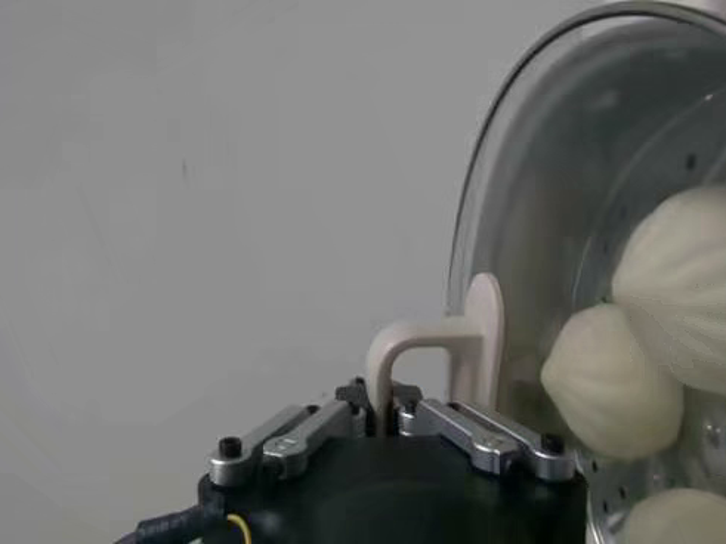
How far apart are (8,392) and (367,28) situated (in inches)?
19.81

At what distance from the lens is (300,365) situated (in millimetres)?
493

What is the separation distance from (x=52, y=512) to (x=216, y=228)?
0.34 m

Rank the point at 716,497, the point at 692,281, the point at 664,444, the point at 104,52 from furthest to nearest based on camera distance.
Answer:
1. the point at 104,52
2. the point at 664,444
3. the point at 716,497
4. the point at 692,281

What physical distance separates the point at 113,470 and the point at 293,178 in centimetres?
35.2

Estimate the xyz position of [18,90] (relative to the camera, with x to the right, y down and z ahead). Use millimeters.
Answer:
(-324, -170, 445)

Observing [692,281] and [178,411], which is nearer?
[692,281]

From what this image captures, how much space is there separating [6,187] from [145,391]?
237 millimetres

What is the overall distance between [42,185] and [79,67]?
4.62 inches

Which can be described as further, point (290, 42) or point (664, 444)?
point (290, 42)

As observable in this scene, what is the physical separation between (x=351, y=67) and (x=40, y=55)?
291 mm

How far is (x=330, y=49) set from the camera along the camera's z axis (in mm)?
465

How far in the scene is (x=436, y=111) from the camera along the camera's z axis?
0.47 metres

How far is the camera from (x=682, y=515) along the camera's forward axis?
189mm

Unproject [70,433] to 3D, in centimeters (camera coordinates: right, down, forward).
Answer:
(-29.8, 16.4, 48.1)

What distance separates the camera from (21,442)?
47.6 cm

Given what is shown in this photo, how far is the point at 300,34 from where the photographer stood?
0.46 metres

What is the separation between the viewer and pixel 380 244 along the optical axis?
0.49m

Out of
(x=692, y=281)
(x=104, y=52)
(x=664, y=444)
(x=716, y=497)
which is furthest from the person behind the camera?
(x=104, y=52)

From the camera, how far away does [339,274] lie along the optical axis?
48.7cm

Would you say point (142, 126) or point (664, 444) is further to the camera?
point (142, 126)

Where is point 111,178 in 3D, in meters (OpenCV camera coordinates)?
(-0.243, -0.091, 0.461)

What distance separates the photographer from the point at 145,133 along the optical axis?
0.46 metres
